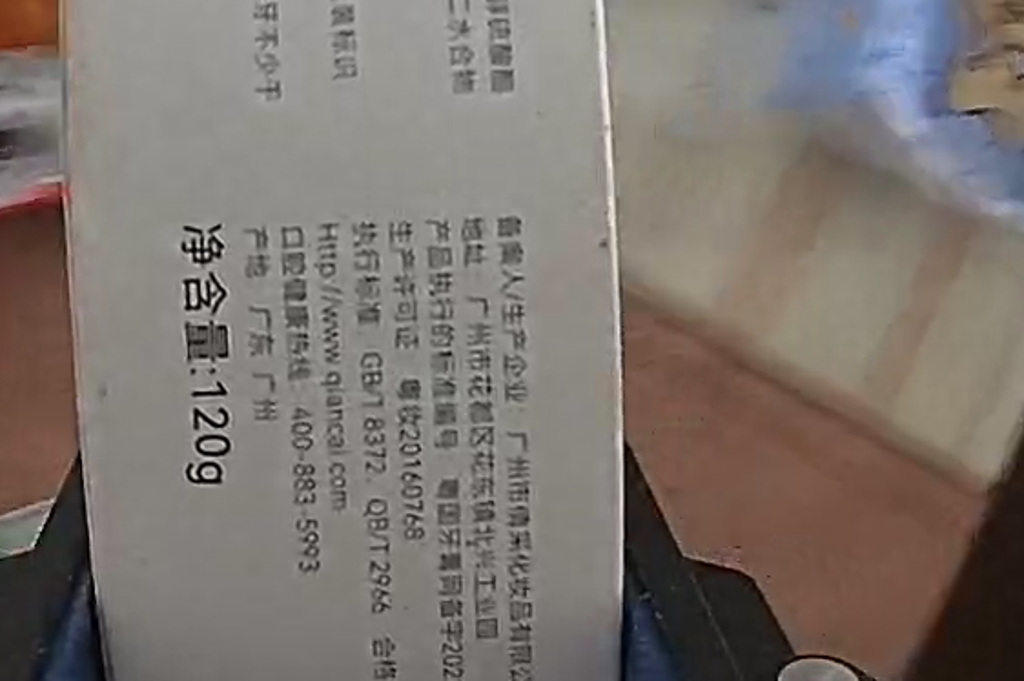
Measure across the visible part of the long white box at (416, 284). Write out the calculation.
True size ≈ 4.4 cm
Edge pixels: (73, 304), (614, 274)
Size in the image = √((614 − 73)² + (304 − 274)²) = 542 px
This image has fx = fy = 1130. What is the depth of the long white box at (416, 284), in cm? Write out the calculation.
Depth = focal length × true size ÷ size in the image = 1130 × 4.4 ÷ 542 = 9.2 cm
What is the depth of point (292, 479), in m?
0.09
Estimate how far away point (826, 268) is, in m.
0.22
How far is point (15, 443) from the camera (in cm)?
21.6
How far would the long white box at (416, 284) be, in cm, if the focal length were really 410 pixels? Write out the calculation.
Depth = focal length × true size ÷ size in the image = 410 × 4.4 ÷ 542 = 3.3 cm
